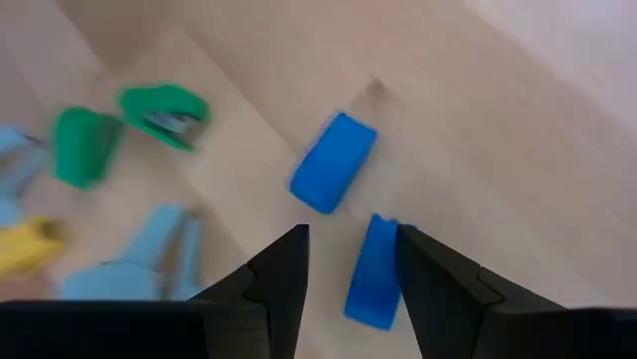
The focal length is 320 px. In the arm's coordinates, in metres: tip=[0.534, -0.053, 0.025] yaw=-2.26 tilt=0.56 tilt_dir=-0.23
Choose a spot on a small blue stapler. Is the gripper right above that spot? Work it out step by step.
Small blue stapler: pixel (370, 274)
Spot straight below the gripper: (362, 237)
Gap right in the picture: about 0.006 m
Gap up in the picture: about -0.012 m
Picture right, in the arm's axes = (cos(yaw), sin(yaw)) = (cos(-2.26), sin(-2.26)) = (-0.636, -0.772)
Picture up, in the arm's axes = (-sin(yaw), cos(yaw)) = (0.772, -0.636)
Move = gap right * picture right + gap up * picture up = 0.006 * (-0.636, -0.772) + (-0.012) * (0.772, -0.636) = (-0.013, 0.003) m
Goal = tip + move = (0.534, -0.053) + (-0.013, 0.003) = (0.521, -0.050) m
Distance to move = sqrt((-0.013)^2 + 0.003^2) = 0.013 m
Lined up (within 0.02 m)? 0.013 < 0.02, so yes
